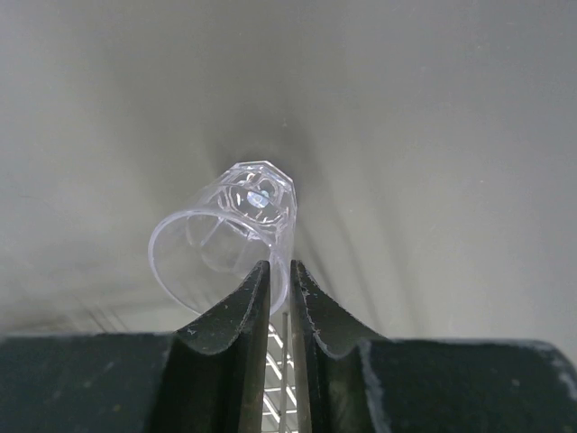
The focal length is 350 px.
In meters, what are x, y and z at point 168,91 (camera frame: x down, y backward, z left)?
(-0.068, -0.187, 0.064)

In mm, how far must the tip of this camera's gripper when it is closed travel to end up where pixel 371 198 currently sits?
77

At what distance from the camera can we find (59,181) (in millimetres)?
234

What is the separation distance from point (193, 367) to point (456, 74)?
16.7 centimetres

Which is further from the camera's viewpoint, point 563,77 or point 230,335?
point 563,77

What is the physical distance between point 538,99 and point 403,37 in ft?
0.220

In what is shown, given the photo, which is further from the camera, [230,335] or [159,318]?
[159,318]

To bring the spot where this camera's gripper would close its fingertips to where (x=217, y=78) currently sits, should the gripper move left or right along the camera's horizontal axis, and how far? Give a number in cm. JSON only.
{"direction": "left", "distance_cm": 3.2}

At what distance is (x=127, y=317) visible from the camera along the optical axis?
0.297 meters

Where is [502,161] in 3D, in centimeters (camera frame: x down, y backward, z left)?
(-2.9, -17.4, -10.6)

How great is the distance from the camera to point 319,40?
0.528 feet

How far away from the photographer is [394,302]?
0.234 meters

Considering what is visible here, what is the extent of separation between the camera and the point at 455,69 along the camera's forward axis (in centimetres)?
15.7

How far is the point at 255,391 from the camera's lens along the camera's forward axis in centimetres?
9.2

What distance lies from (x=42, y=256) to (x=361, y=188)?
0.834ft

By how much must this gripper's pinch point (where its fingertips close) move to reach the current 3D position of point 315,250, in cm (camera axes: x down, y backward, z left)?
(-0.1, -7.5, -2.1)

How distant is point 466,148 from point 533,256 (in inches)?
3.12

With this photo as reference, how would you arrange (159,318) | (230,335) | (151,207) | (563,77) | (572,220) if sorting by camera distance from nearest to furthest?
(230,335) → (563,77) → (572,220) → (151,207) → (159,318)

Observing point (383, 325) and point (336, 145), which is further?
point (383, 325)

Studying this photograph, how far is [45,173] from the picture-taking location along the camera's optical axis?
0.233 metres

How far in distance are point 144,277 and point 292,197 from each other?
14.0 cm

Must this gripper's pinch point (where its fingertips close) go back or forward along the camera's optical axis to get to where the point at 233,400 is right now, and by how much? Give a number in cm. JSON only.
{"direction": "back", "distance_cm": 9.2}

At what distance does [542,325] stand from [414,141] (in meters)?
0.151

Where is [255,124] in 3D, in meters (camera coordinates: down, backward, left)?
(-0.051, -0.188, 0.017)

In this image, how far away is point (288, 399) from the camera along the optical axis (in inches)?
12.38

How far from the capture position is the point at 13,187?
244mm

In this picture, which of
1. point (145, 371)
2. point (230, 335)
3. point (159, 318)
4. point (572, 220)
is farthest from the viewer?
point (159, 318)
